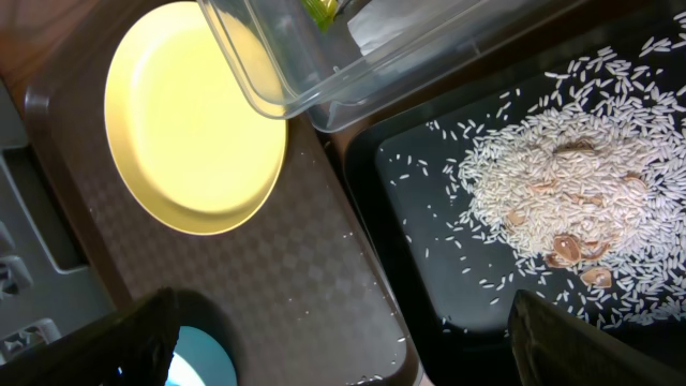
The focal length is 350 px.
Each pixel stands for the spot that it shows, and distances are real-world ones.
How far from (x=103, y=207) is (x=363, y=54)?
321 mm

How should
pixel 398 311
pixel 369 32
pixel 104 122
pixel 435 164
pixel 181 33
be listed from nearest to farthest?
pixel 369 32, pixel 435 164, pixel 398 311, pixel 181 33, pixel 104 122

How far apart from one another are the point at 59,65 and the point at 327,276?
13.20 inches

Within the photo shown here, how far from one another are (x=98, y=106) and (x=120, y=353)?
0.351m

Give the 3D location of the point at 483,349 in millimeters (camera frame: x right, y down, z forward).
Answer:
(104, 114, 249)

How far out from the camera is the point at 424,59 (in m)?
0.220

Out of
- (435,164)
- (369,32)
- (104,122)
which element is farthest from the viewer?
(104,122)

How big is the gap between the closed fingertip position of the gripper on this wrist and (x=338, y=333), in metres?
0.213

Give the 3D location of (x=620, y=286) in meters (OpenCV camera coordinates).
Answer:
(0.172, 0.059, 0.212)

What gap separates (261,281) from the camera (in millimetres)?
309

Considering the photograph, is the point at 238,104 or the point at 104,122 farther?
the point at 104,122

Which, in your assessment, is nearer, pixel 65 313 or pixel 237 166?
pixel 237 166

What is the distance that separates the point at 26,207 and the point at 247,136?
274 millimetres

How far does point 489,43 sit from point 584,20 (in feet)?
0.164

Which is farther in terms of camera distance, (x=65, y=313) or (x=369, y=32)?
(x=65, y=313)

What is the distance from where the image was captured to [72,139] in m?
0.363

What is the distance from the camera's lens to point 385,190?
0.254 metres

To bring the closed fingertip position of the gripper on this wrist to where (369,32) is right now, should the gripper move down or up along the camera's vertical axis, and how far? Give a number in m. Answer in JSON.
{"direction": "up", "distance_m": 0.130}

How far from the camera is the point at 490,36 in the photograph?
210 mm

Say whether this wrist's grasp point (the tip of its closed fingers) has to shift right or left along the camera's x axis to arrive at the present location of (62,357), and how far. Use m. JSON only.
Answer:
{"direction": "left", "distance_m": 0.048}

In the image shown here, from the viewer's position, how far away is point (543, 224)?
0.218 m

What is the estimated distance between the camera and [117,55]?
29.9cm

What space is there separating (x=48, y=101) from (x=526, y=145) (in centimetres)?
45.3

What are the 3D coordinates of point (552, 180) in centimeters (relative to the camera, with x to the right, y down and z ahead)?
(13.1, -0.7, 21.2)

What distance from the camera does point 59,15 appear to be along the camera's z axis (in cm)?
34.0

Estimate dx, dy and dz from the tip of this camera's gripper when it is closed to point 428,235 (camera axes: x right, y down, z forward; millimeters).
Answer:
(63, -4, 154)

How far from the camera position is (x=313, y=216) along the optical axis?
0.278 m
